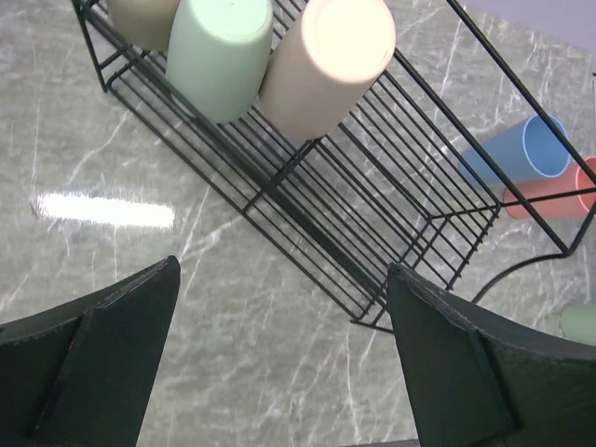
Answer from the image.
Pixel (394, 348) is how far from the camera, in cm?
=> 52 centimetres
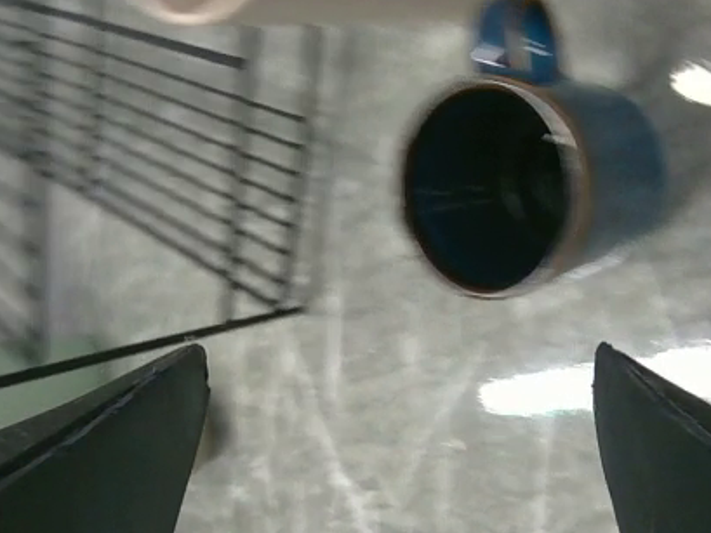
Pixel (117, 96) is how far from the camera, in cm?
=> 47 centimetres
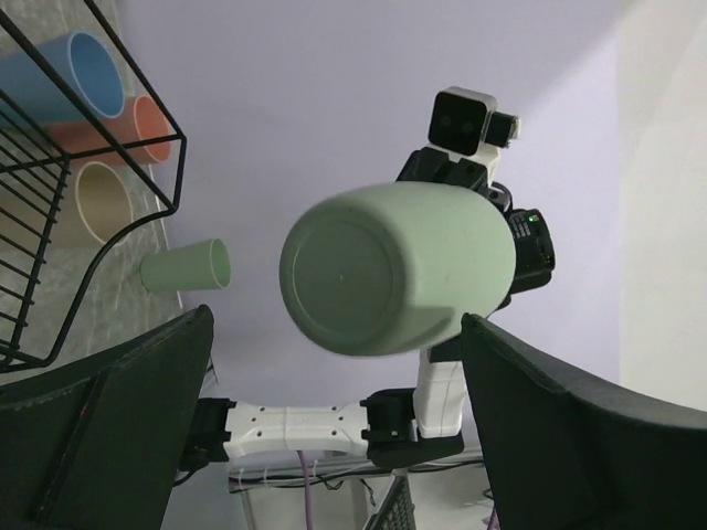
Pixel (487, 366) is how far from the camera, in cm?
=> 12 centimetres
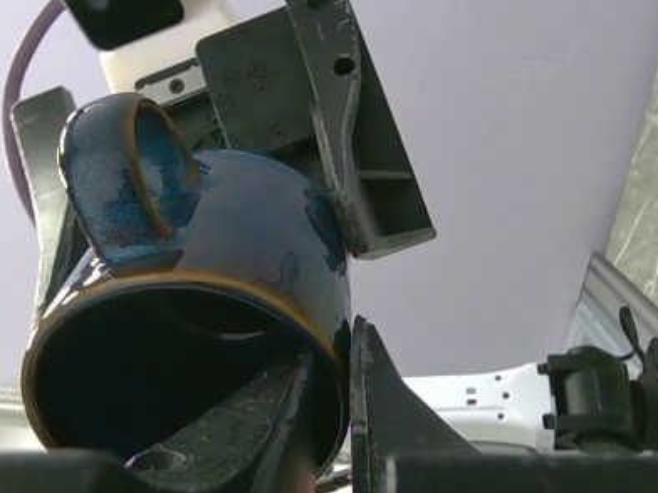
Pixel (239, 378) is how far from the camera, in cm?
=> 17 centimetres
